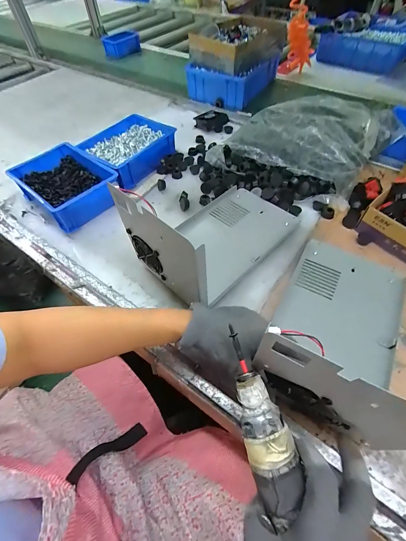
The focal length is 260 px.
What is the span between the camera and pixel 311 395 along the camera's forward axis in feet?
0.864

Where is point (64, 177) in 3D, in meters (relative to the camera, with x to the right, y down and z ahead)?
(-0.307, -0.205, 0.582)

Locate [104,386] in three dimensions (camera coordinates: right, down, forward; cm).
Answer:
(-17.6, 20.7, 47.0)

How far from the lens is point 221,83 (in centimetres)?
78.0

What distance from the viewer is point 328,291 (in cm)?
41.1

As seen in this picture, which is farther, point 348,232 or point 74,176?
point 74,176

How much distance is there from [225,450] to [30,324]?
12.86 inches

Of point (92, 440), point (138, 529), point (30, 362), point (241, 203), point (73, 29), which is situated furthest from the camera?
point (73, 29)

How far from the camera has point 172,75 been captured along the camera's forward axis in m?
1.029

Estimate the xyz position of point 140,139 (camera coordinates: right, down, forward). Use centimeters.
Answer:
(-15.9, -33.1, 66.4)

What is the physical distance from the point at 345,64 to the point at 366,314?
3.709 feet

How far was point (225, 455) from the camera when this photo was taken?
39.1cm

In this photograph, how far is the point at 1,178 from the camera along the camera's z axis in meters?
0.632

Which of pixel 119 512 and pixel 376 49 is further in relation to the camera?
pixel 376 49

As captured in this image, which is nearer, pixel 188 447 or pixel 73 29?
pixel 188 447

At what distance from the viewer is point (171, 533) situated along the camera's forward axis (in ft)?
1.096

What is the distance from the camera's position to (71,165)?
1.988ft

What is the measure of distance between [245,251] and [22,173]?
1.681 feet

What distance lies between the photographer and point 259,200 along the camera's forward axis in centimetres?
53.9

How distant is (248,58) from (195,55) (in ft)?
0.521

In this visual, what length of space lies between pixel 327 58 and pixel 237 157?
0.821 metres

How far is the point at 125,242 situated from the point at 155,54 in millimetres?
1092

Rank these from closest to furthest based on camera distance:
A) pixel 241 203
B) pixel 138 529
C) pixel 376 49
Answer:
pixel 138 529 < pixel 241 203 < pixel 376 49
